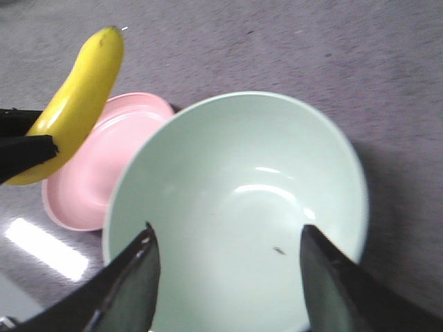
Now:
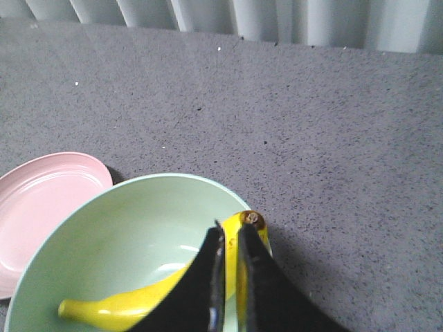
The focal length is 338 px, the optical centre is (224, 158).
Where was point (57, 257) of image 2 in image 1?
[138, 184]
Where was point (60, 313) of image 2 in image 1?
hidden
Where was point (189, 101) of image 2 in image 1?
[239, 25]
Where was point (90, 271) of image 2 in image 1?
[169, 196]
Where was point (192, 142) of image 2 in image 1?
[248, 68]
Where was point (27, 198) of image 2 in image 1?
[99, 142]
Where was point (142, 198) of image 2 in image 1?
[208, 122]
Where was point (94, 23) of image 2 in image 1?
out of view
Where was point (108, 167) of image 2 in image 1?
[168, 103]
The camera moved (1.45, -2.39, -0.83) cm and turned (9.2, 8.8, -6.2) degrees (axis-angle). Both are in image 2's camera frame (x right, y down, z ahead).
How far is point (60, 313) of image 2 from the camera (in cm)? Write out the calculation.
Match in image 1: hidden, so can't triangulate
Estimated depth ≈ 27.3 cm
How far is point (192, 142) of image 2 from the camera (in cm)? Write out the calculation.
Match in image 1: (248, 68)
Lens distortion: small
Corrected for the turn = (248, 68) rotated by (-9.2, -8.8, 6.2) degrees = (202, 124)
Disparity in y = 124 − 142 = -18 px
Pixels from centre = 124 − 158 = -34 px
Depth = (focal length × move down − pixels from centre × move ahead) / disparity = (338 × (-2.39) − (-34) × (-0.83)) / (-18) = (-807.82 − 28.22) / (-18) = -836.04 / (-18) = 46.4 cm
